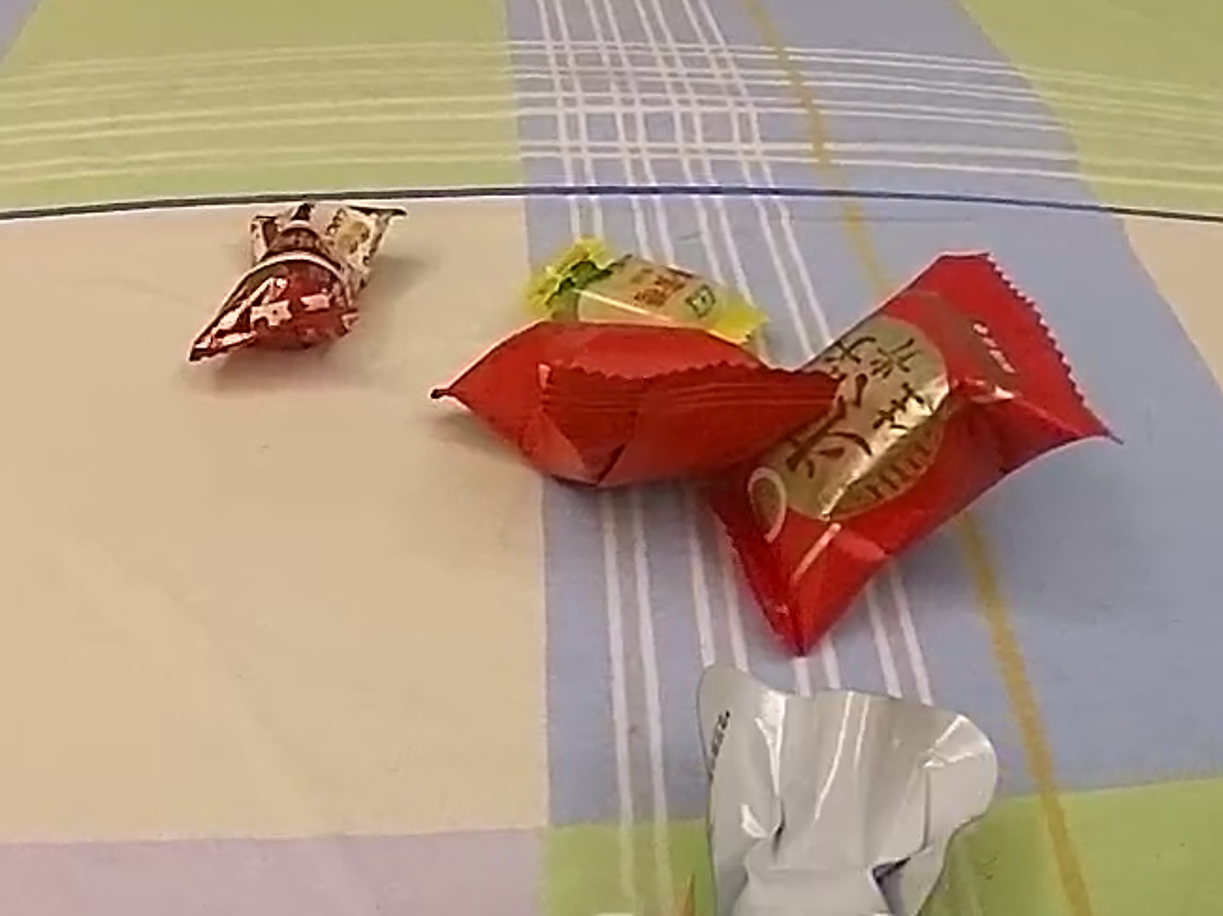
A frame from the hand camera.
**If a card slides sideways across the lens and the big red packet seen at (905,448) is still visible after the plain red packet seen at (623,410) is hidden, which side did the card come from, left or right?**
Left

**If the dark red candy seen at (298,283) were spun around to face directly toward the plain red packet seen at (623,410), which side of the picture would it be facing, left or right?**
Right

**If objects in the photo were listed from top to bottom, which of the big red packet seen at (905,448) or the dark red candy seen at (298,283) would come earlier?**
The dark red candy

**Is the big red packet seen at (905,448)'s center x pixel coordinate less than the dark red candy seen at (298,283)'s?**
No

